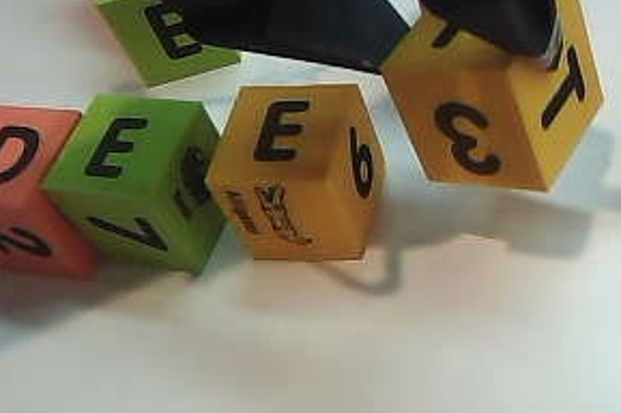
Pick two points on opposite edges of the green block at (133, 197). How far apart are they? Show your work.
Real size ≈ 6.6 cm
Endpoints: (127, 259), (143, 98)
Size in pixels = √((143 - 127)² + (259 - 98)²) = 162 px
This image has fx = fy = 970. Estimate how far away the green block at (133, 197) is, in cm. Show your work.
Depth = focal length · real size / size in pixels = 970 · 6.6 / 162 = 39.5 cm
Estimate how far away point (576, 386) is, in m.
0.34
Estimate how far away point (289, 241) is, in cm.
39.1
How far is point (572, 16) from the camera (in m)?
0.32
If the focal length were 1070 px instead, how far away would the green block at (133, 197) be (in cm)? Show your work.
Depth = focal length · real size / size in pixels = 1070 · 6.6 / 162 = 43.6 cm
